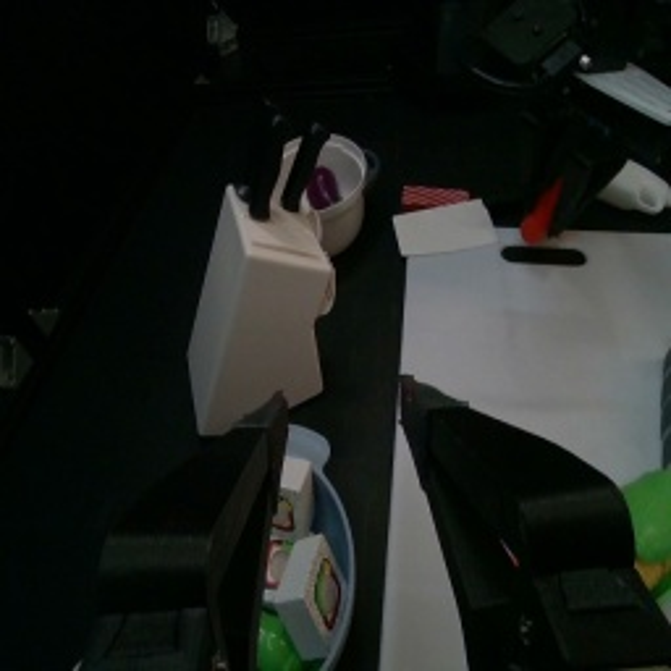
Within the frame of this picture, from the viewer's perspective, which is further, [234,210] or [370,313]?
[370,313]

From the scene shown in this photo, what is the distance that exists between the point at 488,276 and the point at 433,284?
5.2 centimetres

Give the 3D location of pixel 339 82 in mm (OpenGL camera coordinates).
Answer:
(4, 283, -602)

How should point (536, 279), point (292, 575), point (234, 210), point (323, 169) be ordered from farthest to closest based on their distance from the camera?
point (323, 169), point (536, 279), point (234, 210), point (292, 575)

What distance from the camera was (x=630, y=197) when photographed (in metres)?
0.409

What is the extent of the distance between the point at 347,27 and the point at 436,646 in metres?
0.687

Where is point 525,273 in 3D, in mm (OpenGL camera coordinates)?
(178, 46, -387)

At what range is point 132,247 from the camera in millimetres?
472

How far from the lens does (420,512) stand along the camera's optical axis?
28.8 centimetres

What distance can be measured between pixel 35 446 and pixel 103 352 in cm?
8.3

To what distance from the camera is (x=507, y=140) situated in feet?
1.620

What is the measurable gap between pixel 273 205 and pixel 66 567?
0.250 m

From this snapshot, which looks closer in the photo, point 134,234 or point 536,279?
point 536,279

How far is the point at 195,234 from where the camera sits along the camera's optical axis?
0.471 m

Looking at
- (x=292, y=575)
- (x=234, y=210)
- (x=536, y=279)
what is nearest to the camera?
(x=292, y=575)

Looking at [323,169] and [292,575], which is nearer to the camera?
[292,575]

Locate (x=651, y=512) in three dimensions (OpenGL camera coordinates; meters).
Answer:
(0.185, -0.077, -0.239)

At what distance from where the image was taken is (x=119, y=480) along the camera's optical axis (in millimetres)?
328

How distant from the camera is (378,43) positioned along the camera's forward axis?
653 mm

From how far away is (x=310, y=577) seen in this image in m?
0.224

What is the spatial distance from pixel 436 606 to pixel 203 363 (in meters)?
0.210

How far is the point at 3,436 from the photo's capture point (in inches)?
13.90

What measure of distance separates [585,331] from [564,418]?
0.073 metres
